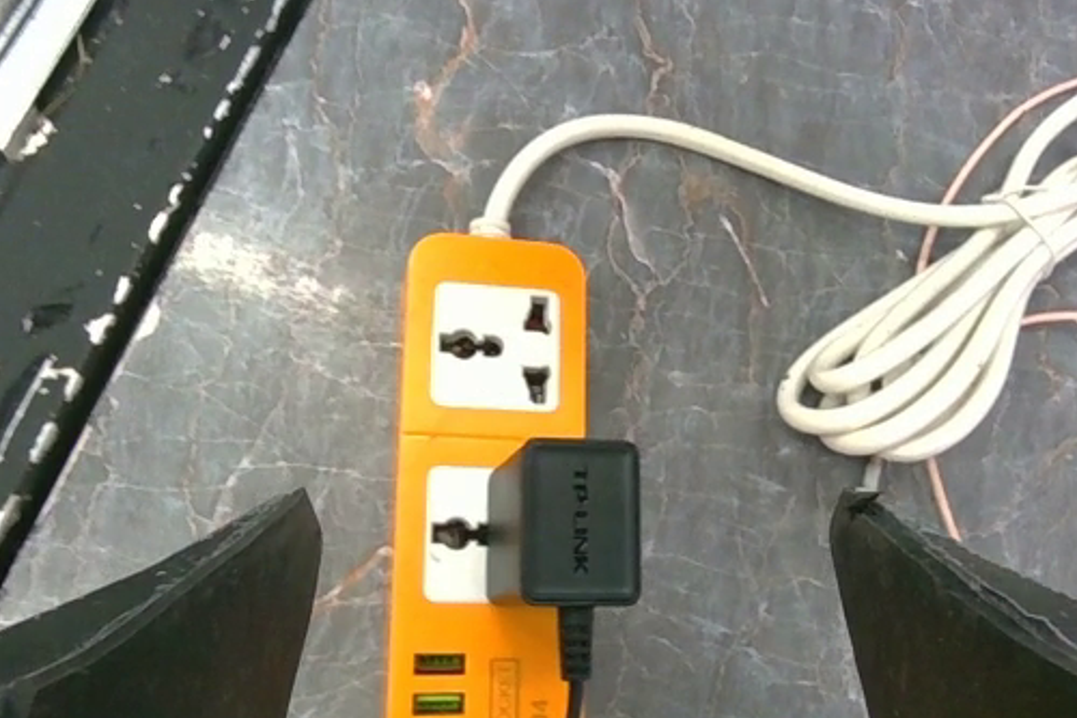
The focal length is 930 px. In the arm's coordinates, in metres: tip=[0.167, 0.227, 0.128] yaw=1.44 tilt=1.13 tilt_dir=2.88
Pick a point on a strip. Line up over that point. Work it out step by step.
Strip: at (492, 354)
Going straight down, the gripper lands at: (513, 530)
Offset right in the picture ≈ 0.003 m
Offset up in the picture ≈ 0.050 m
Picture right, in the arm's axes = (cos(yaw), sin(yaw)) = (cos(1.44), sin(1.44)) = (0.130, 0.991)
Picture up, in the arm's axes = (-sin(yaw), cos(yaw)) = (-0.991, 0.130)
Move = offset right × picture right + offset up × picture up = 0.003 × (0.130, 0.991) + 0.050 × (-0.991, 0.130) = (-0.049, 0.009) m
Target = tip + move = (0.167, 0.227) + (-0.049, 0.009) = (0.118, 0.236) m
Length of the move = √((-0.049)² + 0.009²) = 0.050 m
Already lined up (within 0.02 m)? 0.050 ≥ 0.02, so no
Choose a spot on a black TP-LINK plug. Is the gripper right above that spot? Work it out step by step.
Black TP-LINK plug: at (578, 522)
Going straight down, the gripper lands at: (513, 530)
Offset right in the picture ≈ 0.012 m
Offset up in the picture ≈ 0.002 m
Picture right, in the arm's axes = (cos(yaw), sin(yaw)) = (cos(1.44), sin(1.44)) = (0.130, 0.991)
Picture up, in the arm's axes = (-sin(yaw), cos(yaw)) = (-0.991, 0.130)
Move = offset right × picture right + offset up × picture up = 0.012 × (0.130, 0.991) + 0.002 × (-0.991, 0.130) = (0.000, 0.012) m
Target = tip + move = (0.167, 0.227) + (0.000, 0.012) = (0.167, 0.239) m
Length of the move = √(0.000² + 0.012²) = 0.012 m
Lined up (within 0.02 m)? 0.012 < 0.02, so yes
